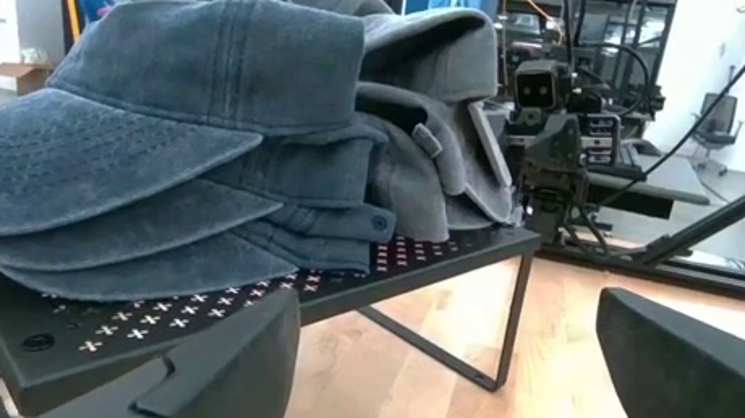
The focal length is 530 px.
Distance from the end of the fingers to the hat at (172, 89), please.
0.162 m
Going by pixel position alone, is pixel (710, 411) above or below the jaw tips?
below
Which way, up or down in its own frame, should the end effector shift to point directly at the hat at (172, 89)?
up
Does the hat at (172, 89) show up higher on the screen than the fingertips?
yes
